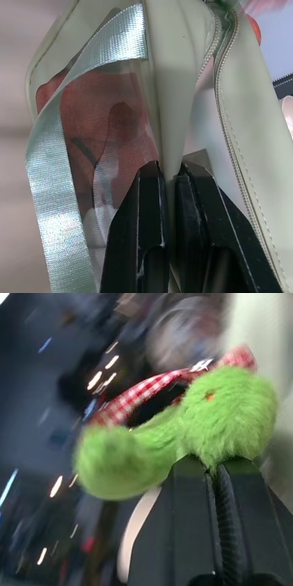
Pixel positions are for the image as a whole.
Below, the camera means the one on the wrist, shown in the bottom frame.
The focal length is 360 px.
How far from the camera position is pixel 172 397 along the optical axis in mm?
110

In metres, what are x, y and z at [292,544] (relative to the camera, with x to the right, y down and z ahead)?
(0.027, 0.019, 0.065)

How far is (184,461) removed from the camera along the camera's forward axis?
0.289 ft

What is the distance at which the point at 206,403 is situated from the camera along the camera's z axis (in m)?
0.09

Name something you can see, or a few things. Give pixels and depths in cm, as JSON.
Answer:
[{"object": "green plush keychain", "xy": [180, 429], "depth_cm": 9.8}]

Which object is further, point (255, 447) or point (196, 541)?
point (255, 447)

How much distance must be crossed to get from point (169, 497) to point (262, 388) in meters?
0.04

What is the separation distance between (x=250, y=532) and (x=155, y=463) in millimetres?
49

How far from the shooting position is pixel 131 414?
0.11 meters

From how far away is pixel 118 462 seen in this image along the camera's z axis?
0.355ft

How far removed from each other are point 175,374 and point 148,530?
0.182ft

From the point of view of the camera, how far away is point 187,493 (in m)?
0.07

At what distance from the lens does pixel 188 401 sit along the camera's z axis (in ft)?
0.33

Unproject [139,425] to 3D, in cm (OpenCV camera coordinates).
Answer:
(-0.2, -0.5, 11.5)

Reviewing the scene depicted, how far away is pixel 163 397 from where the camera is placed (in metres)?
0.11
